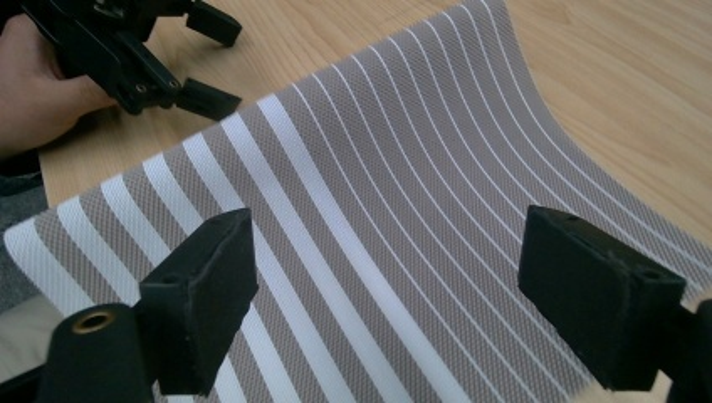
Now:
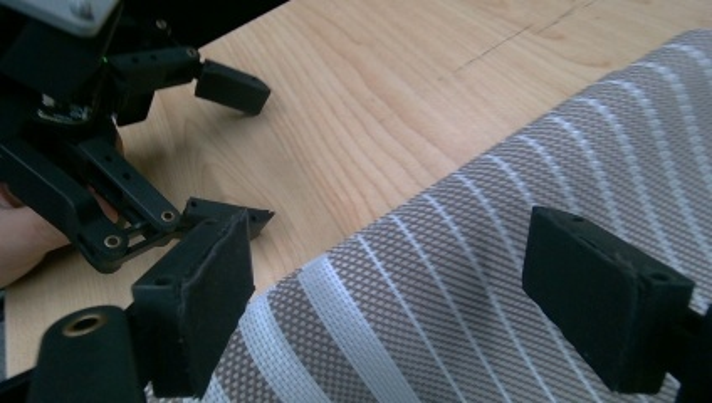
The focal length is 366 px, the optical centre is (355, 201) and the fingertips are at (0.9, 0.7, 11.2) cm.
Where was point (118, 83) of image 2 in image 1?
[137, 3]
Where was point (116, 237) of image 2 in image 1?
[143, 86]
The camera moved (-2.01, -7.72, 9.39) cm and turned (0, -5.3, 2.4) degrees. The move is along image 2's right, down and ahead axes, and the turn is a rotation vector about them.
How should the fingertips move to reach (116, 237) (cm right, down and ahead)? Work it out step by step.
In image 1: (143, 86)
Lens distortion: small
Without the rotation = (143, 86) rotated by (0, 5.3, -2.4) degrees = (182, 99)
Shift in y = 99 − 237 = -138 px
Pixels from centre = 99 − 201 = -102 px
Depth = (focal length × move down − pixels from centre × move ahead) ÷ shift = (366 × (-7.72) − (-102) × 9.39) ÷ (-138) = (-2825.52 − (-957.78)) ÷ (-138) = -1867.74 ÷ (-138) = 13.5 cm
Right of the camera = (x − centre x) × depth ÷ focal length = (116 − 355) × 13.5 ÷ 366 = -8.8 cm
Down from the camera = (y − centre y) × depth ÷ focal length = (237 − 201) × 13.5 ÷ 366 = 1.3 cm
From the fingertips = (right, down, depth) − fingertips = (-8.8, 1.3, 13.5) − (0.9, 0.7, 11.2) = (-9.7, 0.6, 2.3) cm
Is that point where the fingertips would close? no
